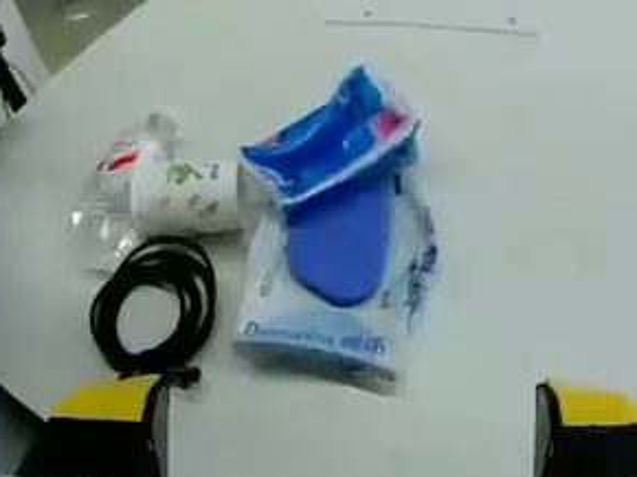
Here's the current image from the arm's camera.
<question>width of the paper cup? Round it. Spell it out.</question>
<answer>five centimetres</answer>
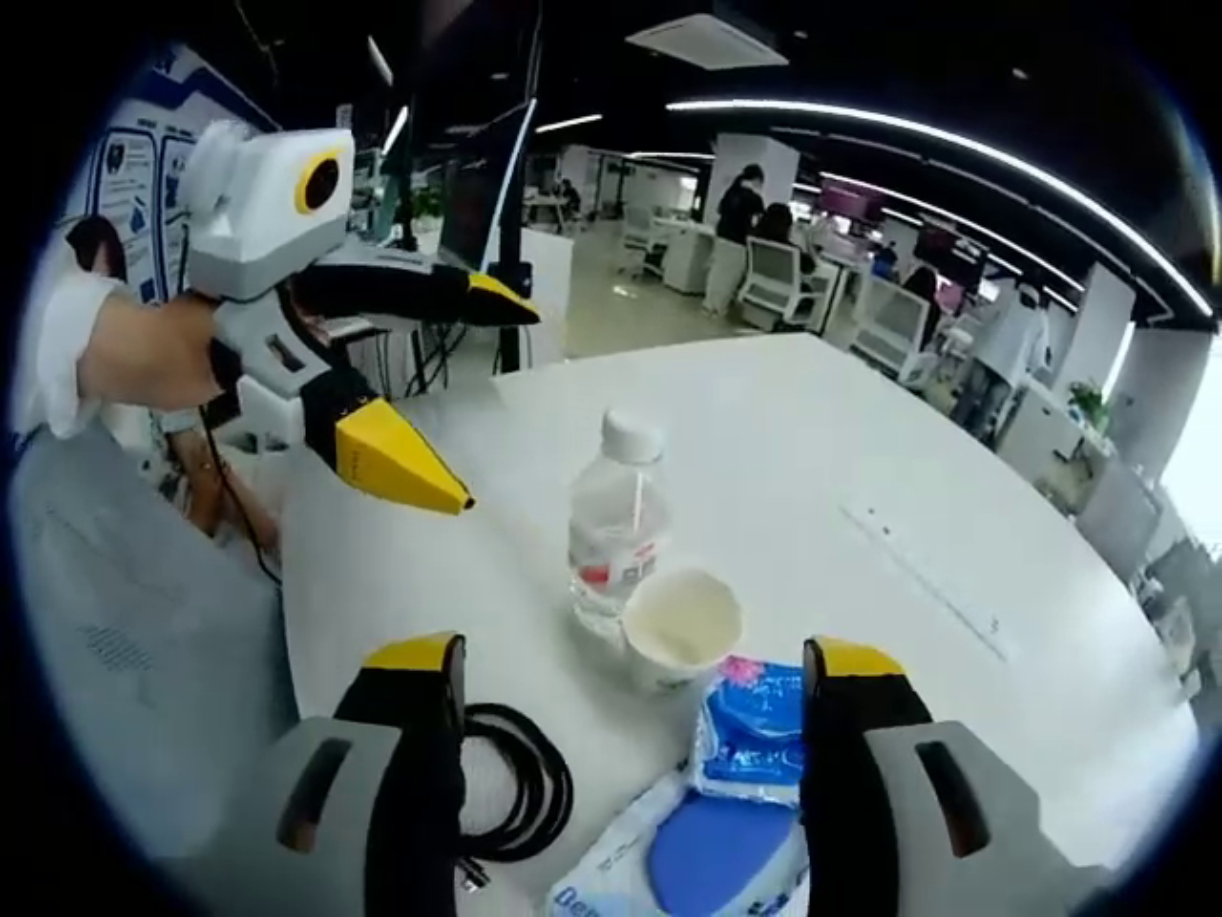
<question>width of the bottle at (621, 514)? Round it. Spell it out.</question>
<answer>six centimetres</answer>
